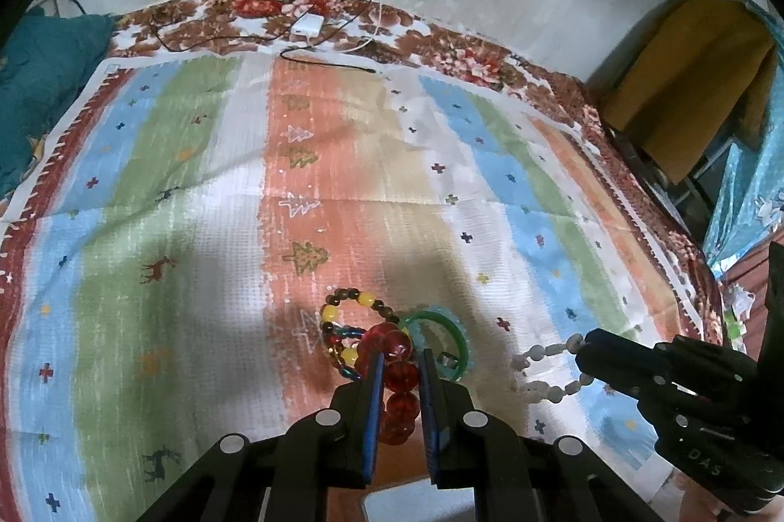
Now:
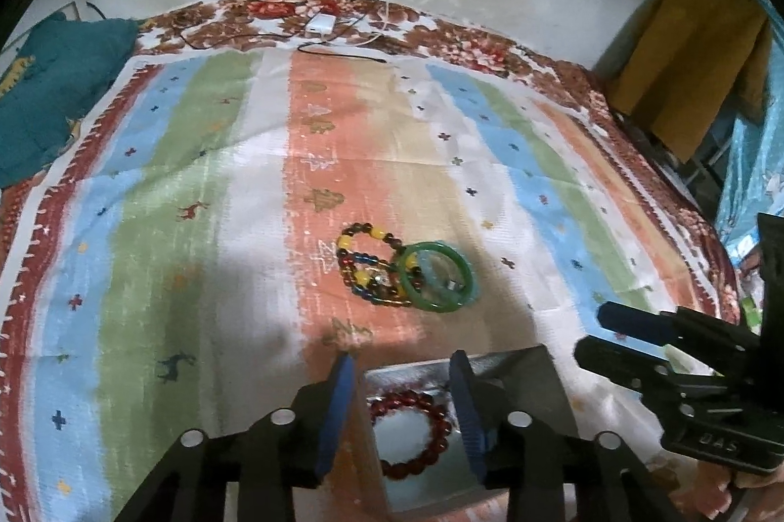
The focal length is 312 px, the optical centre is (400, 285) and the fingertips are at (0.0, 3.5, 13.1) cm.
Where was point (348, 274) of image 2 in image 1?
[334, 355]
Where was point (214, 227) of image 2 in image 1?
[183, 295]
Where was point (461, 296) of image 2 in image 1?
[455, 372]
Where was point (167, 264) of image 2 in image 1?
[136, 339]
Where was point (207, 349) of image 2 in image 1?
[191, 447]
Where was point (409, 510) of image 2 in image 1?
out of view
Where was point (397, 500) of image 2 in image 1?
out of view
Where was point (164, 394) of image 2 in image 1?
[153, 491]
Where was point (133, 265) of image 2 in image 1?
[100, 338]
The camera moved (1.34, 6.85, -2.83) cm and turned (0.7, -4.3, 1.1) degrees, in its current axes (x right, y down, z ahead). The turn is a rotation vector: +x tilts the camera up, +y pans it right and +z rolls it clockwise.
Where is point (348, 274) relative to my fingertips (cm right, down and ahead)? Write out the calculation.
Same point in image 1: (334, 355)
Lens distortion: small
Corrected for the turn = (334, 355) rotated by (-0.7, 4.3, -1.1) degrees = (359, 359)
Shift in y = 359 - 274 = 85 px
Pixels from centre = 359 - 285 = 74 px
Depth = (focal length * move down - pixels from centre * move ahead) / shift = (312 * 6.85 - 74 * (-2.83)) / 85 = (2137.2 - (-209.42)) / 85 = 2346.62 / 85 = 27.6 cm
Right of the camera = (x - centre x) * depth / focal length = (348 - 400) * 27.6 / 312 = -4.6 cm
Down from the camera = (y - centre y) * depth / focal length = (274 - 285) * 27.6 / 312 = -1.0 cm
From the fingertips = (right, down, depth) - fingertips = (-4.6, -1.0, 27.6) - (0.0, 3.5, 13.1) = (-4.6, -4.5, 14.5) cm
Between the fingers? no
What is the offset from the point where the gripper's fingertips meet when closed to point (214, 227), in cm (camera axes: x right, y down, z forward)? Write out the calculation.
Same point in image 1: (183, 295)
Lens distortion: too large to triangulate
Depth by eye ≈ 25.5 cm
Right of the camera ≈ -17.8 cm
Down from the camera ≈ -5.5 cm
From the fingertips = (right, down, depth) - fingertips = (-17.8, -5.5, 25.5) - (0.0, 3.5, 13.1) = (-17.8, -9.0, 12.4) cm
Between the fingers? no
